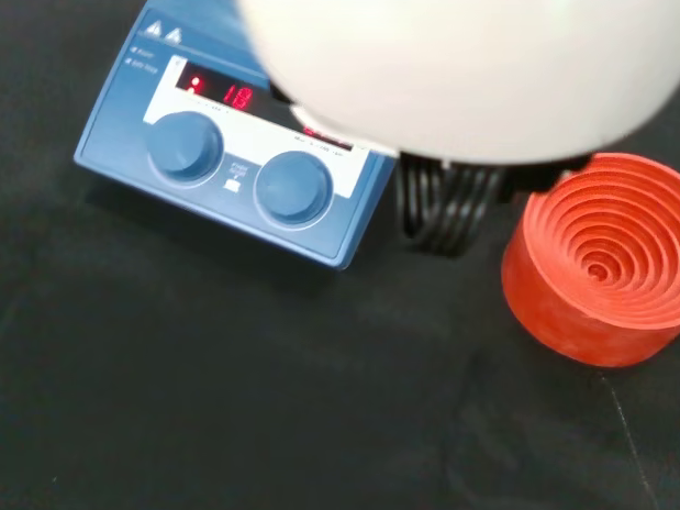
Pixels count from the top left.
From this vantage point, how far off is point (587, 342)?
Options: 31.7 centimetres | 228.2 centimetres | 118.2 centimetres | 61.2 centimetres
31.7 centimetres
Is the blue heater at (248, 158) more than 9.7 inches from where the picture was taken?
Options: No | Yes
Yes
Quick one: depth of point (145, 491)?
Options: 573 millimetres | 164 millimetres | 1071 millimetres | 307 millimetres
307 millimetres
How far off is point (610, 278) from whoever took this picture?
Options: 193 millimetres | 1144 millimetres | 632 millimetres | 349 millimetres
349 millimetres
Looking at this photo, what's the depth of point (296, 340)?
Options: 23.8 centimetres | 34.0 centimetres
34.0 centimetres
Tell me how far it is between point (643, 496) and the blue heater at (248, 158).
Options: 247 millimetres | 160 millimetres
247 millimetres
